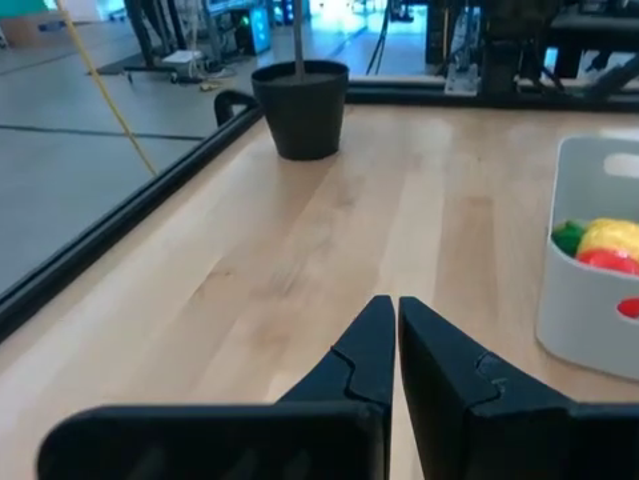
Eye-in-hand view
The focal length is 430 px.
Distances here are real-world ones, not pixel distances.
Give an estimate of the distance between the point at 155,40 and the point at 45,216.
3.1m

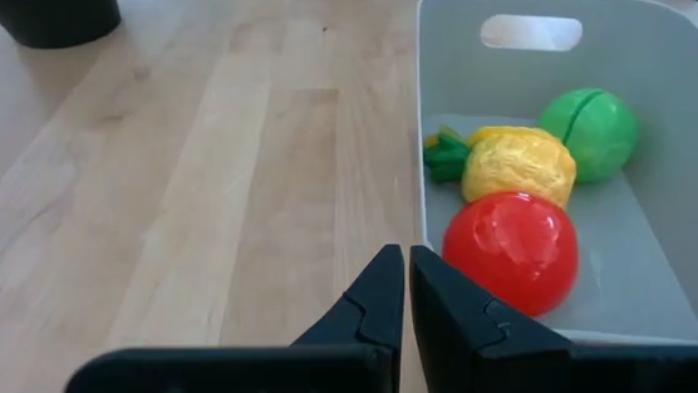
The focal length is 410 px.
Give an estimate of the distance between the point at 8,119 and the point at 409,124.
0.3m

